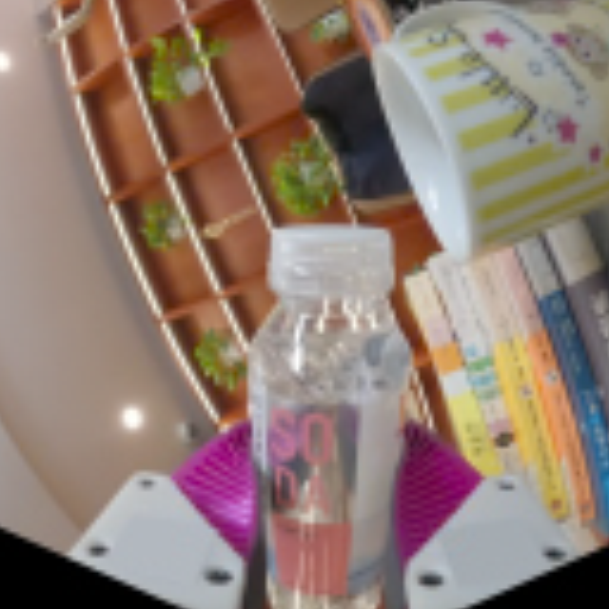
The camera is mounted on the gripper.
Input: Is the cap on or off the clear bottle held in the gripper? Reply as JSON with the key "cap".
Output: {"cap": "on"}
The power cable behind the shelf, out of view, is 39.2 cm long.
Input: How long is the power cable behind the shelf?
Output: 39.2 cm long
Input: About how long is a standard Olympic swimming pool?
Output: A standard Olympic swimming pool is 50 metres long.
Input: Is pixel [230, 54] nearer to the camera than the mug seen at [540, 111], or the other way round? Reply in plain English.
Output: The mug seen at [540, 111] is closer to the camera.
Input: Estimate the distance that separates the bottle seen at [330, 435] and the mug seen at [540, 111]. Reply in plain English.
Output: Around 10 centimeters.
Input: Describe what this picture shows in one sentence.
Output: A gripper with purple fingers holds a clear soda bottle in front of a wooden shelf with small green plants, with a striped mug and a row of books to the right.
Input: Which is nearest the camera out of the bottle seen at [330, 435] and pixel [173, 449]? Reply in plain English.
Output: the bottle seen at [330, 435]
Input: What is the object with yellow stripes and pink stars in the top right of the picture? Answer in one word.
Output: Mug
